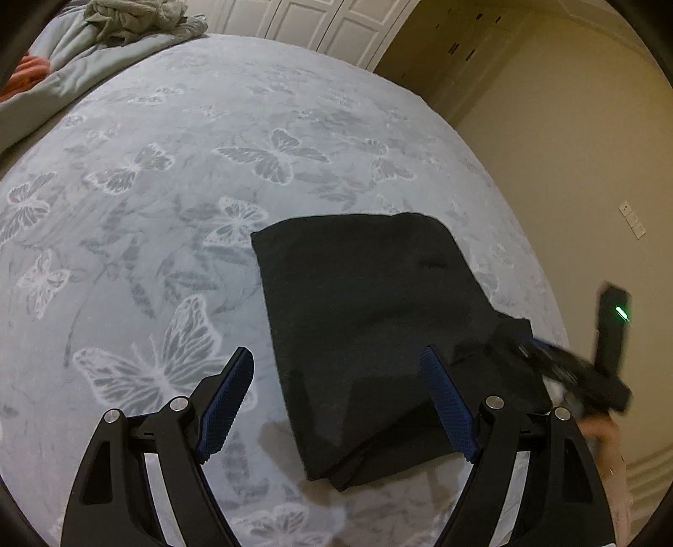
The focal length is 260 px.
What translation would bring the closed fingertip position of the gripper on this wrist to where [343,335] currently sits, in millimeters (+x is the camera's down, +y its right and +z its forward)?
(3, 4, 55)

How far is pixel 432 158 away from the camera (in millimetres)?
571

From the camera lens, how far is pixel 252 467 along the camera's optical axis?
138 millimetres

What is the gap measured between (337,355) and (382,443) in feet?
0.247

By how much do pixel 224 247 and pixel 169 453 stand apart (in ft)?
0.643

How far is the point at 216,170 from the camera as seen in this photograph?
0.868ft

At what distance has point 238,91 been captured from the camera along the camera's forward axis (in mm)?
404

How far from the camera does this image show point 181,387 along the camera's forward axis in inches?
5.80

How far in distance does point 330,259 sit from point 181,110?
0.387 metres

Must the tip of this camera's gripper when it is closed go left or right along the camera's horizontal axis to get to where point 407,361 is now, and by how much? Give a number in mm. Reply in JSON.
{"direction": "right", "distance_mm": 53}

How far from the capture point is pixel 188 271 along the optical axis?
193mm

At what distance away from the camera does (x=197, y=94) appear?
0.350 metres

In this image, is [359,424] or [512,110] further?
[512,110]

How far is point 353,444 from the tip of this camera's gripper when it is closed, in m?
0.075

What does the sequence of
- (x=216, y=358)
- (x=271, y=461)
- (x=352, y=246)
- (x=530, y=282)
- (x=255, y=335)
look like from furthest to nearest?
1. (x=530, y=282)
2. (x=352, y=246)
3. (x=255, y=335)
4. (x=216, y=358)
5. (x=271, y=461)

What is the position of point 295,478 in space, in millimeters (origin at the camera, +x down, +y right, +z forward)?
(139, -30, 145)

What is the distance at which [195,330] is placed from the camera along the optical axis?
173mm

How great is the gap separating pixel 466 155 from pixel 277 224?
836mm

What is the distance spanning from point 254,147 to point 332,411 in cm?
33.5

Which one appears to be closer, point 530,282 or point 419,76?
point 530,282

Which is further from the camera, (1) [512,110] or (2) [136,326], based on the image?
(1) [512,110]

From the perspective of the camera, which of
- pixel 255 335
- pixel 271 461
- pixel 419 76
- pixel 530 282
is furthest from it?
pixel 419 76

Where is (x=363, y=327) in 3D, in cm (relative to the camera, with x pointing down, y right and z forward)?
(3.4, 1.9, 19.3)

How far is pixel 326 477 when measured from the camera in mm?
147

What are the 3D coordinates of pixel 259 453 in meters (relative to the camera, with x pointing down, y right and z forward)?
(0.118, -0.054, 0.146)

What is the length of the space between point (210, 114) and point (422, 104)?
1.109 m

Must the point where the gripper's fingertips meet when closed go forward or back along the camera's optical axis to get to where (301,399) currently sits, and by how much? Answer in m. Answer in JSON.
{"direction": "forward", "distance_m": 0.033}
